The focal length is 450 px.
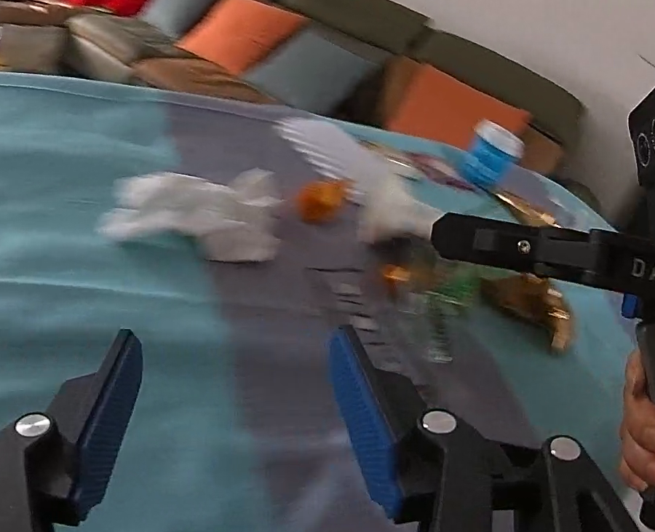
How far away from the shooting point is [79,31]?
1643mm

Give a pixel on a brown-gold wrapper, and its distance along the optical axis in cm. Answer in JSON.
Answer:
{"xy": [530, 302], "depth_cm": 30.1}

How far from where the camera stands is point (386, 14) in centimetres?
157.9

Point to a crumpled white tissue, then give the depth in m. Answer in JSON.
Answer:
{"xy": [194, 211], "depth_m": 0.227}

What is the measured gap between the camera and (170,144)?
304 mm

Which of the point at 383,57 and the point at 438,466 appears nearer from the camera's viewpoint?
the point at 438,466

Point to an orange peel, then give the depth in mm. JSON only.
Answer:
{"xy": [320, 199], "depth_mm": 298}

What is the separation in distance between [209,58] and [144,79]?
13.04 inches

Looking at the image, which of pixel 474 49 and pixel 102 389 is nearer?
pixel 102 389

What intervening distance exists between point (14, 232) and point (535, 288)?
1.066ft

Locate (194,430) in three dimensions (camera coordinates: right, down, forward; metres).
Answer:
(-0.045, 0.060, 0.149)

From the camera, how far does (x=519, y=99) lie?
1.395 meters

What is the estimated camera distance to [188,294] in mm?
199

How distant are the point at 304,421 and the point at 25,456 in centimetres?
12.7

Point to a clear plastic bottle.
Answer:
(433, 299)

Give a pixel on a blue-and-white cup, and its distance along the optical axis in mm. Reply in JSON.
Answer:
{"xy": [493, 151], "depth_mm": 502}

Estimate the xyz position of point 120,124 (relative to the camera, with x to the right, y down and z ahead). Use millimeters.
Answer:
(-154, -106, 298)

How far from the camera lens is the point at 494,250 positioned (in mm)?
177

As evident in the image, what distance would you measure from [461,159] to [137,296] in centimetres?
49.4

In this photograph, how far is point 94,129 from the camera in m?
0.278

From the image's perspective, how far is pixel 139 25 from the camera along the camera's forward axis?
1787mm
